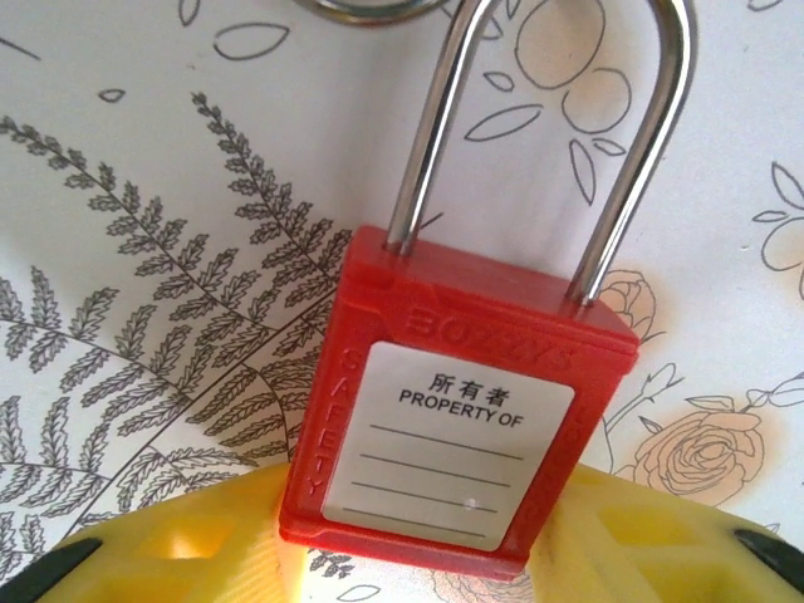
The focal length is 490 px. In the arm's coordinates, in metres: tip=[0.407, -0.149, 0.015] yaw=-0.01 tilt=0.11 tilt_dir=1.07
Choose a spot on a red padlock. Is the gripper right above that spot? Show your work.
Red padlock: at (459, 415)
Where the gripper would land: (415, 481)
Offset right in the picture ≈ 0.006 m
Offset up in the picture ≈ 0.027 m
Picture right, in the arm's axes = (cos(yaw), sin(yaw)) = (cos(-0.01), sin(-0.01)) = (1.000, -0.010)
Picture up, in the arm's axes = (-sin(yaw), cos(yaw)) = (0.010, 1.000)
Move = offset right × picture right + offset up × picture up = 0.006 × (1.000, -0.010) + 0.027 × (0.010, 1.000) = (0.006, 0.027) m
Target = tip + move = (0.407, -0.149) + (0.006, 0.027) = (0.413, -0.122) m
Length of the move = √(0.006² + 0.027²) = 0.028 m
Lined up (within 0.02 m)? 0.028 ≥ 0.02, so no
